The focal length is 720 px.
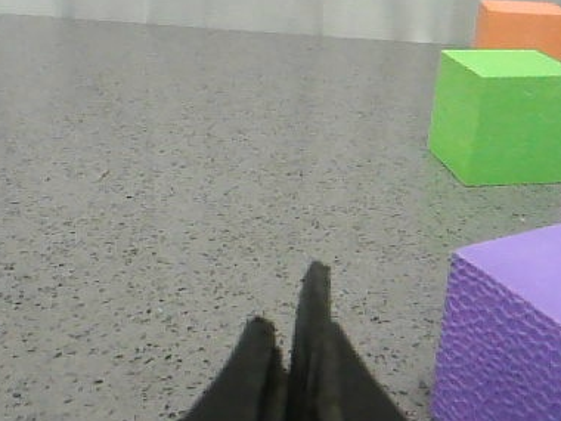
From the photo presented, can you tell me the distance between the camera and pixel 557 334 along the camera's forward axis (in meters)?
0.173

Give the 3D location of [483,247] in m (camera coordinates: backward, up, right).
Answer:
(-0.206, -0.011, 0.058)

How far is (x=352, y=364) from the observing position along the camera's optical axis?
0.102 m

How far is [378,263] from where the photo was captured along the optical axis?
315 mm

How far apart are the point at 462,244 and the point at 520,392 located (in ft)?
0.499

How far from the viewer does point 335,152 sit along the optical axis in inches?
17.12

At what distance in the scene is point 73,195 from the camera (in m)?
0.366

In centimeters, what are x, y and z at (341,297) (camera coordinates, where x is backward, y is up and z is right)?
(-28.8, -3.5, 2.4)

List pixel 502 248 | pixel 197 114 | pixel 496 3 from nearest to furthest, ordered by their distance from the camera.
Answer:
pixel 502 248 → pixel 197 114 → pixel 496 3

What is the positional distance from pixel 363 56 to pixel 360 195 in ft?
1.033

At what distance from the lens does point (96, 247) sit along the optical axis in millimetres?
319

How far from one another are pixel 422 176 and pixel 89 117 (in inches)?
8.64

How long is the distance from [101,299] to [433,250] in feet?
0.483

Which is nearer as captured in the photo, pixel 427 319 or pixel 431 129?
pixel 427 319

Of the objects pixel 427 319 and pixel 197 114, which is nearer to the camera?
pixel 427 319

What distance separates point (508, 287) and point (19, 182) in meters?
0.275

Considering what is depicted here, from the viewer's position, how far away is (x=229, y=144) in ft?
1.454

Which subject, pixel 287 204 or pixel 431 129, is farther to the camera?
pixel 431 129

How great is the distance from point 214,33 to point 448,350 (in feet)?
1.861

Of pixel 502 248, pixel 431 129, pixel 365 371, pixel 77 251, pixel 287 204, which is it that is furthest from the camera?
pixel 431 129

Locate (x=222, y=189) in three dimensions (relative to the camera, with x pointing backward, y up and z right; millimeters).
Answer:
(-379, 11, -30)

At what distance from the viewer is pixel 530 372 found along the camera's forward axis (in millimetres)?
184

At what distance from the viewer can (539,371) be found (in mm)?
181
